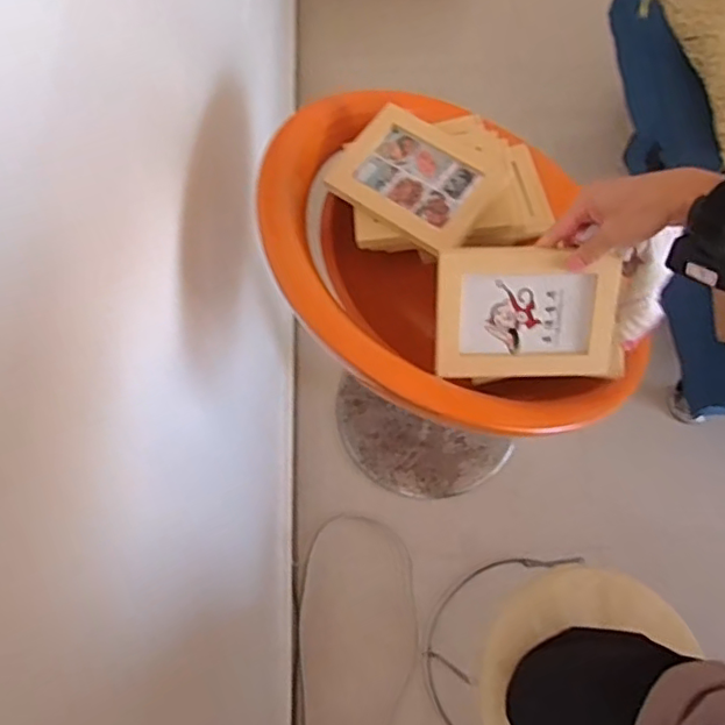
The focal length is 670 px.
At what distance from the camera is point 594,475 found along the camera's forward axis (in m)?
1.347

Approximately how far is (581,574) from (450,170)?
0.547 meters

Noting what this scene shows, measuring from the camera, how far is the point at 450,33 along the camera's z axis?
6.231 ft

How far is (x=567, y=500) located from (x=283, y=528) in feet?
1.907

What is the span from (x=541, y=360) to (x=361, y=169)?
0.274 m

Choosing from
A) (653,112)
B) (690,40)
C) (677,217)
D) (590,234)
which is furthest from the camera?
(653,112)

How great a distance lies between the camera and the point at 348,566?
51.83 inches

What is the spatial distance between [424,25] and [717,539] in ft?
5.073

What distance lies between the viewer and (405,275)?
0.756 metres

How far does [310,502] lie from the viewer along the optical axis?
1325 mm

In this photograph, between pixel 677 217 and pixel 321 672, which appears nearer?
pixel 677 217

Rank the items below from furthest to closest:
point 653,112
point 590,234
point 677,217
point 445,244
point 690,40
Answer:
point 653,112
point 690,40
point 445,244
point 590,234
point 677,217

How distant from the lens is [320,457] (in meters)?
1.345

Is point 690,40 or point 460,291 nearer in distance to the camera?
point 460,291

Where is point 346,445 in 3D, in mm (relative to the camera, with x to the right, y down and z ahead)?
(-30, 167, 1366)

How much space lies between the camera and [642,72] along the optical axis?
128.8cm

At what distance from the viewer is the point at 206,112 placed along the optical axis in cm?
73.3

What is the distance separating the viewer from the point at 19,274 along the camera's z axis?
507 mm

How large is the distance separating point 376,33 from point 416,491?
1340 mm

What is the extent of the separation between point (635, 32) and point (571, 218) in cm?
96.4

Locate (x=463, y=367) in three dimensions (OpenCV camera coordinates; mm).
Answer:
(94, 4, 613)

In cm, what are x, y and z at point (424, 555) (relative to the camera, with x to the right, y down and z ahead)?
(12.5, 38.2, 134.0)

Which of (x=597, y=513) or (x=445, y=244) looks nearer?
(x=445, y=244)
